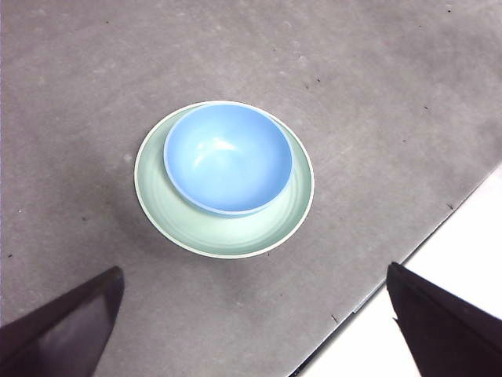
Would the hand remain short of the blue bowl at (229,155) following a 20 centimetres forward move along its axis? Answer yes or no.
yes
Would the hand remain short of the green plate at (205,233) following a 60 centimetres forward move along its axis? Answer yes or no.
no
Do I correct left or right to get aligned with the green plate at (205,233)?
Left.
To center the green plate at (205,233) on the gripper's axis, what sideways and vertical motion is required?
It's 0.056 metres left and 0.105 metres down in the gripper's frame.
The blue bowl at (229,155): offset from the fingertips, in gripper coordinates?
Measured from the fingertips in the gripper's own frame, the blue bowl at (229,155) lies 0.034 metres left, 0.042 metres down and 0.313 metres forward.
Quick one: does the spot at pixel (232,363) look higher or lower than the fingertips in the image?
The spot at pixel (232,363) is lower in the image.
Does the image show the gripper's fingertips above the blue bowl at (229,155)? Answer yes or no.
No.
